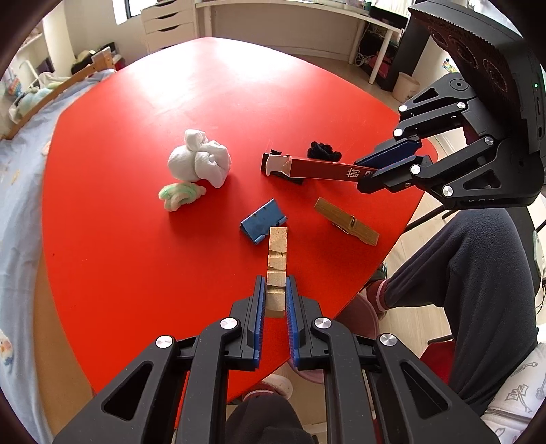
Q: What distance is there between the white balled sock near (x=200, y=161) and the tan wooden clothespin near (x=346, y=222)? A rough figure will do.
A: 5 inches
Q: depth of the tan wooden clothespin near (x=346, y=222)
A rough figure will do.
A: 6 inches
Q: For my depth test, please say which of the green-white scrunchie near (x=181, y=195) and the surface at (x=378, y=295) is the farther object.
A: The surface at (x=378, y=295)
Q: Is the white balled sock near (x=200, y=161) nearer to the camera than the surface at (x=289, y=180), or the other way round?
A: The white balled sock near (x=200, y=161)
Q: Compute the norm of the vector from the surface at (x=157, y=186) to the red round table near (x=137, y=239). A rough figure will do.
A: 2 inches
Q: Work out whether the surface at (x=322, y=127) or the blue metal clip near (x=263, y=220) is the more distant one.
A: The surface at (x=322, y=127)
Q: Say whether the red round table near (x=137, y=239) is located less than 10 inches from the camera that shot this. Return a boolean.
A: True
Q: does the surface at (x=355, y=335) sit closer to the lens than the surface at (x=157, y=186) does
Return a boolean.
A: True
